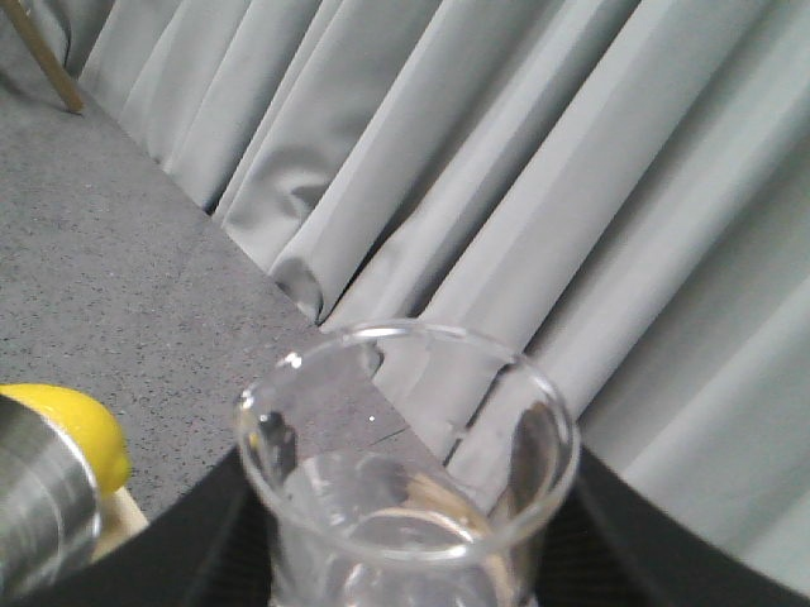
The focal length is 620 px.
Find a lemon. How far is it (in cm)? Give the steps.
Position in the image: (71, 410)
Edges: (36, 384), (127, 475)
Apparent size = sqrt((127 - 36)**2 + (475 - 384)**2) = 129 px
Actual size ~ 6.2 cm
Depth = focal length * actual size / apparent size = 620 * 6.2 / 129 = 29.8 cm
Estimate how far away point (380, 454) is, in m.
0.125
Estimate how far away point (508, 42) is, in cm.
60.7
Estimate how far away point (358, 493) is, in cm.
12.4
